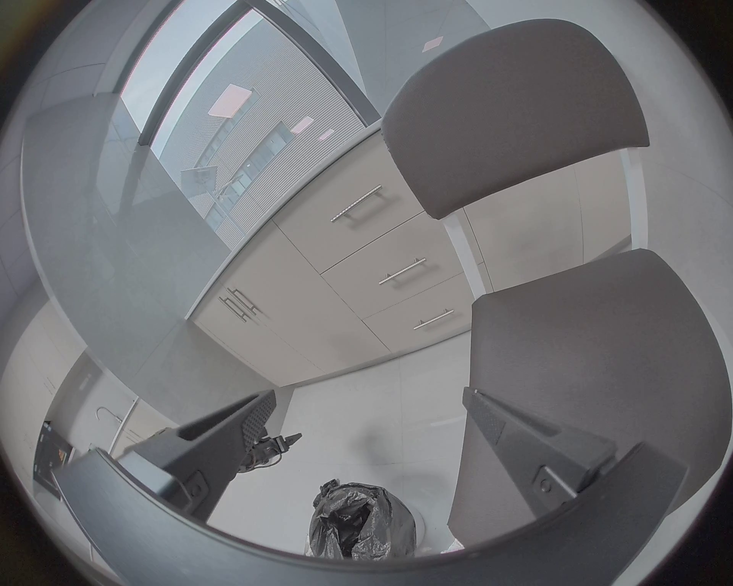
the spot at pixel (354, 124) range from camera	690 mm
camera-to-spot at pixel (488, 195) distance	229 mm
direct distance the spot at pixel (207, 304)–the spot at pixel (381, 344)	786 mm
farther target (the spot at pixel (434, 442), the spot at pixel (207, 304))	the spot at pixel (207, 304)
